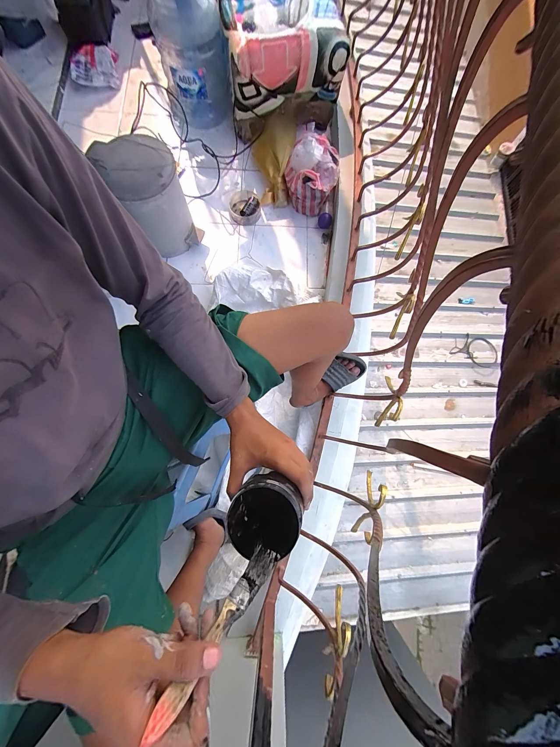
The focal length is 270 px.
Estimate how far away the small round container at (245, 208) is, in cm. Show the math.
Edges: (245, 189), (245, 225)
Actual size ~ 16.1 cm
Size in pixels = 225 - 189 = 36 px
Depth = focal length * actual size / size in pixels = 270 * 16.1 / 36 = 120.8 cm
